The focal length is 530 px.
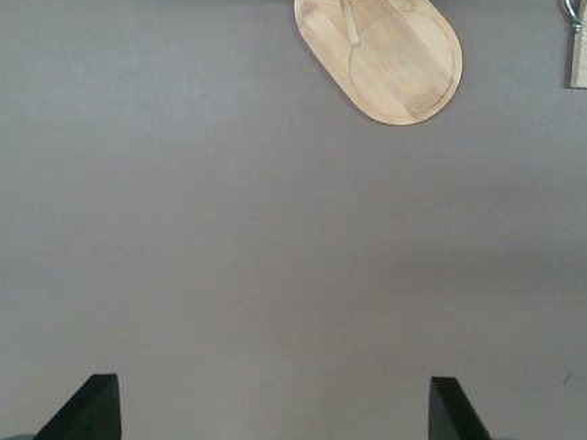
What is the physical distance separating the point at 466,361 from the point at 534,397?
101 millimetres

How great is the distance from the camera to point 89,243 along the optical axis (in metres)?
0.668

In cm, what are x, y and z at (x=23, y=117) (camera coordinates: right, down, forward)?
(-32.9, -12.5, 64.5)

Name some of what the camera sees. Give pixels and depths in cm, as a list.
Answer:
- wooden peg rack (378, 40): 59.5 cm

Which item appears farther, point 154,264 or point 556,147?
point 154,264

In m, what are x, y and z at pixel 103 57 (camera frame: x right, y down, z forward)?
(-0.226, -0.194, 0.627)

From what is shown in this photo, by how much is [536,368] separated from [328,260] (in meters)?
0.299

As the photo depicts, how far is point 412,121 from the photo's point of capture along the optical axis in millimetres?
610

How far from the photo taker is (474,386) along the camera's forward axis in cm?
67.0

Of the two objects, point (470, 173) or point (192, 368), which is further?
point (192, 368)

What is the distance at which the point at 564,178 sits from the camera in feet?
2.024

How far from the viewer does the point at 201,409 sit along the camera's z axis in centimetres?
69.8

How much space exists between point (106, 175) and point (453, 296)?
0.453 m

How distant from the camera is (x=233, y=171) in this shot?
0.641m

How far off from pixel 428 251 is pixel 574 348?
22.4 cm

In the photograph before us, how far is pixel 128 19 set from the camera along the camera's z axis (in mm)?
618

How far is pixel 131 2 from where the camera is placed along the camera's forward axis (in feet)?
2.014

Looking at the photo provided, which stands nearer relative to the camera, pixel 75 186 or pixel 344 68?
pixel 344 68
